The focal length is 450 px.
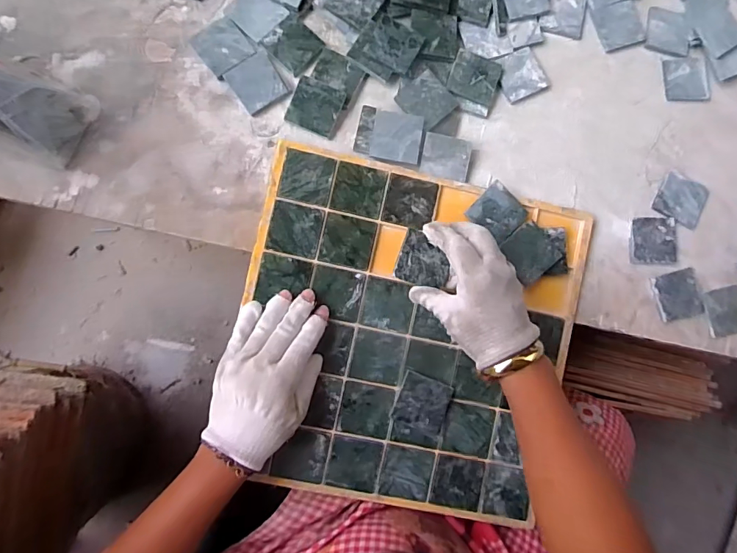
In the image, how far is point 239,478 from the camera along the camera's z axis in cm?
38.1

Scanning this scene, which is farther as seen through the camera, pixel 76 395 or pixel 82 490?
pixel 82 490

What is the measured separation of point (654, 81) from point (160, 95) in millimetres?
526

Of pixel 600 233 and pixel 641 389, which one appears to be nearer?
pixel 600 233

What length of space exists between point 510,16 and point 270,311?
39.8 cm

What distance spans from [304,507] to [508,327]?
0.25 metres

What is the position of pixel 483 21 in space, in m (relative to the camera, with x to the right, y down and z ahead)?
(0.122, -0.272, 0.481)

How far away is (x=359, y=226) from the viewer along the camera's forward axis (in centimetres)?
44.8

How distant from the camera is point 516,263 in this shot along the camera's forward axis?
17.37 inches

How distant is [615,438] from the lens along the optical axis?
0.53 m

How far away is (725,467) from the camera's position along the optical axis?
0.94 metres

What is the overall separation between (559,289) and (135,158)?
446 mm

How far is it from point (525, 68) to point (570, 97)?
0.194ft

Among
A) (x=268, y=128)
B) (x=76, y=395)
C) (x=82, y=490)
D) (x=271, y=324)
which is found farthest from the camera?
(x=82, y=490)

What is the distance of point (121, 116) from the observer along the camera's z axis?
0.45 metres

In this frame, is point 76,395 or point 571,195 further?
point 76,395

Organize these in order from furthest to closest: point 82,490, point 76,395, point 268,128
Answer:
point 82,490 > point 76,395 > point 268,128

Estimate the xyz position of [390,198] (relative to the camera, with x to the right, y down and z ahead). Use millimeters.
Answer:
(22, -77, 449)

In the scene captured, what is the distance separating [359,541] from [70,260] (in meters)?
0.79

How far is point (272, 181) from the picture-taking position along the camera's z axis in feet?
1.47

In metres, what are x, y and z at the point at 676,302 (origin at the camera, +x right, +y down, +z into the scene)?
(0.319, 0.027, 0.468)

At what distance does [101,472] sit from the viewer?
651 mm

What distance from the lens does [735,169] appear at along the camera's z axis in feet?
1.62
